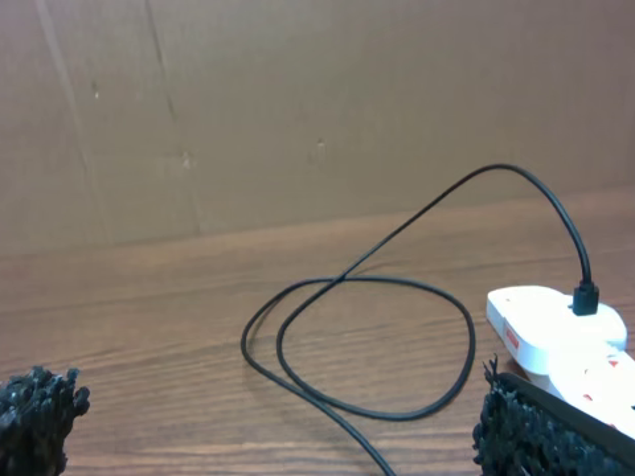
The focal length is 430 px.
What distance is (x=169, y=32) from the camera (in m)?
0.522

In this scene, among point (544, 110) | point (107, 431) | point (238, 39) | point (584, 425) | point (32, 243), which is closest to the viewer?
point (584, 425)

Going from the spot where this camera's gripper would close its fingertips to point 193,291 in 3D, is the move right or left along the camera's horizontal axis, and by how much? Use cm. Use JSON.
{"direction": "left", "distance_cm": 13.7}

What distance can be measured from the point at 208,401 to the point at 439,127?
45.1 centimetres

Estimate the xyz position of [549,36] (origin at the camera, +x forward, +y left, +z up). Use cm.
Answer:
(54.8, -28.4, 24.8)

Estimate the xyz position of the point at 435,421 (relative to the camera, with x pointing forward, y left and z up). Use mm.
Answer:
(307, -82, -128)

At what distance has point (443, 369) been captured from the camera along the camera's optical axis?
0.351 m

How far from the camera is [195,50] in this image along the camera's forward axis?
53.3 cm

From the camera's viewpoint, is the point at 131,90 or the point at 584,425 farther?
the point at 131,90

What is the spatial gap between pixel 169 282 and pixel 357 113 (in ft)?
1.077

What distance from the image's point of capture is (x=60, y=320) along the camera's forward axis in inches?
18.37

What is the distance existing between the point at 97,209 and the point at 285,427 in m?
0.467

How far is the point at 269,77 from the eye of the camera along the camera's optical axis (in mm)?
551

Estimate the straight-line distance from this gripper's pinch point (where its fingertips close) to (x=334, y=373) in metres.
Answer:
0.275

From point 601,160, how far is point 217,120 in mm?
528

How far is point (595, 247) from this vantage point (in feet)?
1.603

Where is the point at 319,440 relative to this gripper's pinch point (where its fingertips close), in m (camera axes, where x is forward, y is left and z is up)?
(0.205, -0.009, -0.107)

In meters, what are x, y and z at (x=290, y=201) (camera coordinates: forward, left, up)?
(0.624, 0.041, 0.053)

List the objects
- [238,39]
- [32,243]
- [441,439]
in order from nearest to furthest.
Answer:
[441,439] < [238,39] < [32,243]

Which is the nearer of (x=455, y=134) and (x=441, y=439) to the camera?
(x=441, y=439)

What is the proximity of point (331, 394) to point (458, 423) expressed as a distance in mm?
92

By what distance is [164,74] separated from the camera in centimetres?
54.3

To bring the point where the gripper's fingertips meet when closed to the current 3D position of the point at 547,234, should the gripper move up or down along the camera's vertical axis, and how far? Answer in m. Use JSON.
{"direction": "up", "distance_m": 0.038}

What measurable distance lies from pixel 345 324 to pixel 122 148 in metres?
0.402

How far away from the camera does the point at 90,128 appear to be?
0.567m

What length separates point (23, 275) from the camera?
1.898ft
